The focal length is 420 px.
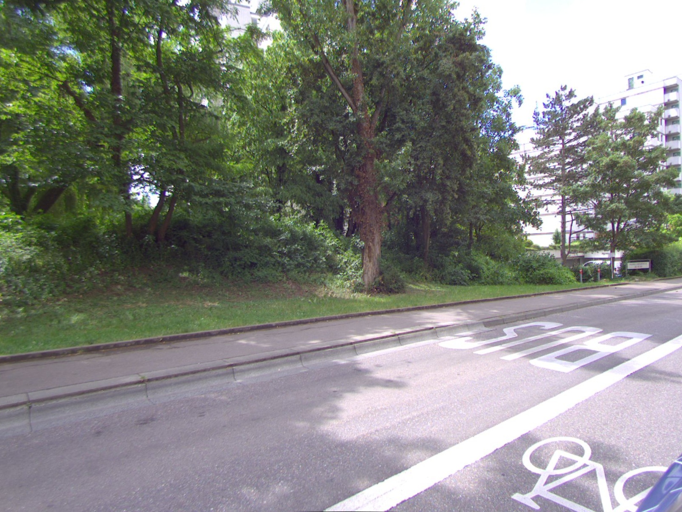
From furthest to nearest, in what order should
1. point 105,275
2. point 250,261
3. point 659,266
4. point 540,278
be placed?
point 659,266
point 540,278
point 250,261
point 105,275

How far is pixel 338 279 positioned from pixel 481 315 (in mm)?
5870

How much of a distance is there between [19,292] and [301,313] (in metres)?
6.61

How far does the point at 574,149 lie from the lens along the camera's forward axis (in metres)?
29.9

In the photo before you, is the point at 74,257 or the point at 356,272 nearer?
the point at 74,257

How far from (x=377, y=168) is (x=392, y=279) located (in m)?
3.40

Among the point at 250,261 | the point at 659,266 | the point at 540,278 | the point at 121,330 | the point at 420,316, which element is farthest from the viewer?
the point at 659,266

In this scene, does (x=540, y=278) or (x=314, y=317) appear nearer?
(x=314, y=317)

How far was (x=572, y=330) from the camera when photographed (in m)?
8.16

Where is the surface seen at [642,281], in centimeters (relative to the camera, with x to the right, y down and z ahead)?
(1463, 118, 2025)

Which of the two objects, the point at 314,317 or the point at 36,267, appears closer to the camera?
the point at 314,317

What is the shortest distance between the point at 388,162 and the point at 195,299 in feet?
21.0

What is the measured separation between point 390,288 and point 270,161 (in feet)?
33.3

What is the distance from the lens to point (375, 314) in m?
9.31

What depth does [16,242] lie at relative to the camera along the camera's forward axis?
462 inches

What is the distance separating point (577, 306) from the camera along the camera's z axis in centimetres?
1161

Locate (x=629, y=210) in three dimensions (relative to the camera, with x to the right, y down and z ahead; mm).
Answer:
(15075, -2289, 21821)

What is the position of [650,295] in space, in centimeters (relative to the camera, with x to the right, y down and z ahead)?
(1102, 135, 1488)

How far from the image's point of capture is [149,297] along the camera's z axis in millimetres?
10542

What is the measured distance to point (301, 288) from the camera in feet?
43.2

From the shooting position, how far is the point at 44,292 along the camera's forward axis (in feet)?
32.3

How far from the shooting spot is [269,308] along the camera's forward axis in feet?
31.7

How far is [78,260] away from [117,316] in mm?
4113
